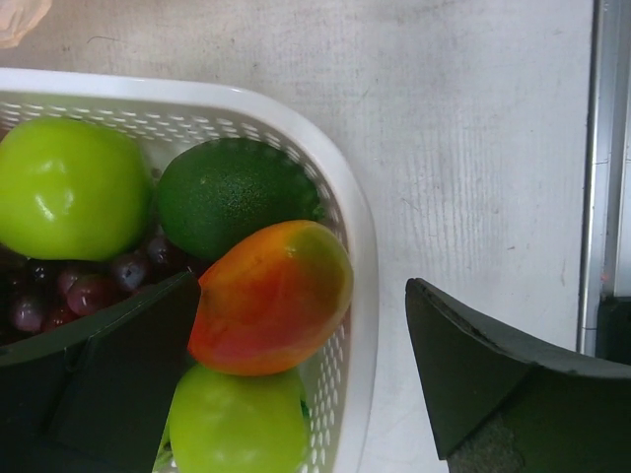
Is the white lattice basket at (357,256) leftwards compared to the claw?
nope
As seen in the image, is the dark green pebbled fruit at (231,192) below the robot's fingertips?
nope
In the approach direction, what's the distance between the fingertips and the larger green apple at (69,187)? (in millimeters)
48 millimeters
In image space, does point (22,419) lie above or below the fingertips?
below
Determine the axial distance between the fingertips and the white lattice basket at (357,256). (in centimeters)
1.5 centimeters
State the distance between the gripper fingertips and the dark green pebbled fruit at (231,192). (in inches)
2.3 inches
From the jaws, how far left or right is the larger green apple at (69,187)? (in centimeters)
left: 10.8 centimeters
